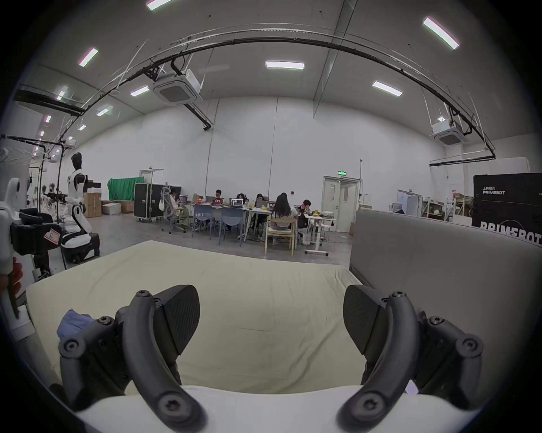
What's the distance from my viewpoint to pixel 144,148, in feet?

20.0 feet

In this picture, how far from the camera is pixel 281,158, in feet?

19.4 feet

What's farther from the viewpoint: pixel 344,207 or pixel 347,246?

Pixel 344,207

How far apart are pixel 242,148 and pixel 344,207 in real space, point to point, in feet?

15.5 feet

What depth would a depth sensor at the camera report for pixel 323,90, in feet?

12.6 feet

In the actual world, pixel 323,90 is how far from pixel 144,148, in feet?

27.9 feet

